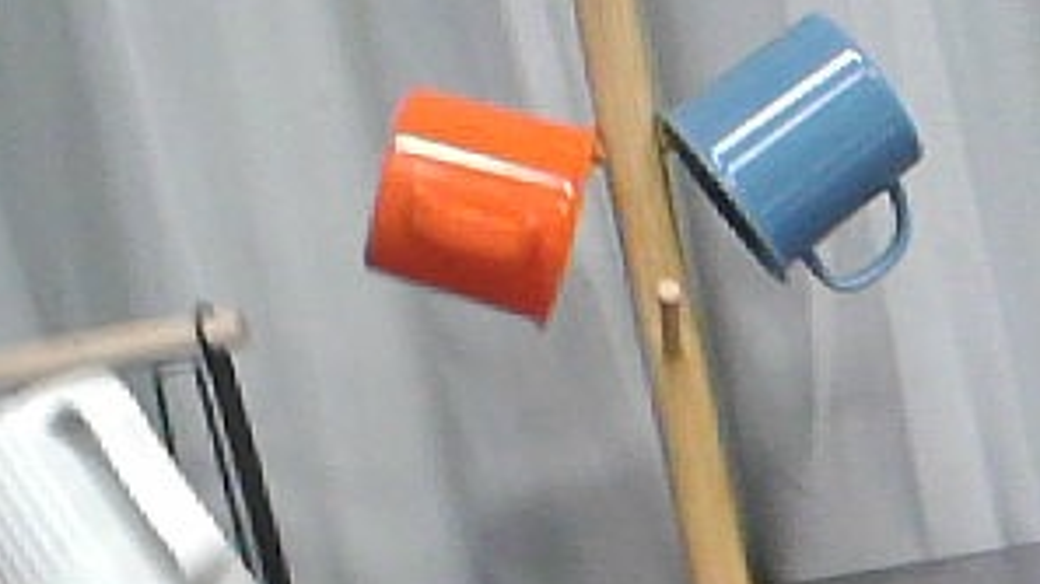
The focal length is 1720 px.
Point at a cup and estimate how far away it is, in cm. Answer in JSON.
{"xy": [796, 138], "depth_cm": 59.9}
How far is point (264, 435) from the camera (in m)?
0.822
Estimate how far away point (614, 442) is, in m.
0.803
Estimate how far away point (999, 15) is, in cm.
76.3
